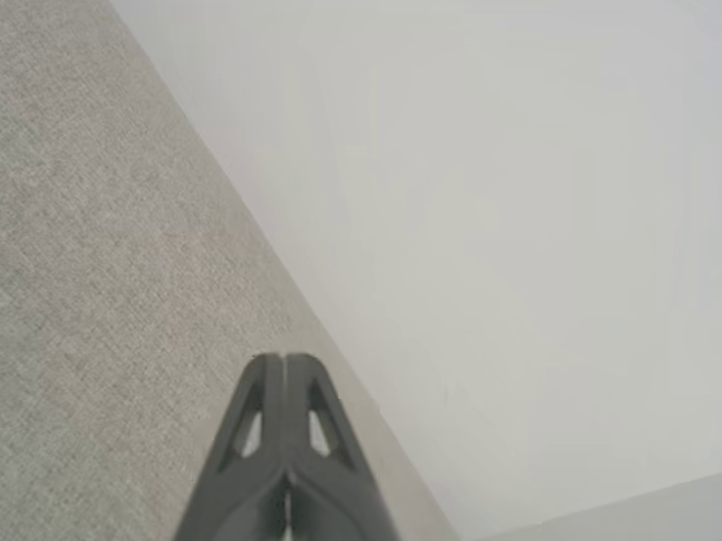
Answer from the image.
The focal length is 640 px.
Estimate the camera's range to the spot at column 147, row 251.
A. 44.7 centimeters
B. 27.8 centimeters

B

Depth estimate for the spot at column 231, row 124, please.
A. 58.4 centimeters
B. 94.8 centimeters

A

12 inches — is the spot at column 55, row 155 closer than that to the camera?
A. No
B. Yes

B

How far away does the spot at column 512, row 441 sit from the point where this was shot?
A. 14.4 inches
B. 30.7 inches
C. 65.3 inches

B

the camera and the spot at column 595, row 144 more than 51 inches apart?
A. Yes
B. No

B

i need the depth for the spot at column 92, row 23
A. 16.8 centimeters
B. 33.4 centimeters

B

